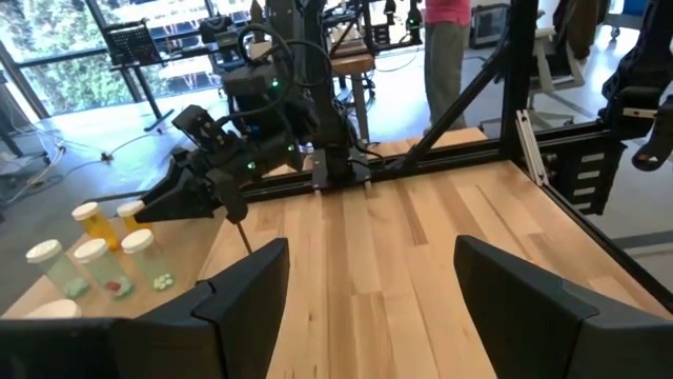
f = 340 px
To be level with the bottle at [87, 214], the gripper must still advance 25.0 centimetres.
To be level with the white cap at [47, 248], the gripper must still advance 18.9 centimetres.
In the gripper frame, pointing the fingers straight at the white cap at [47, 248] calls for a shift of 29.2 centimetres to the left and 10.6 centimetres down.
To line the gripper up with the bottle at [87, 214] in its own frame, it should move 29.5 centimetres to the left and 9.7 centimetres down.
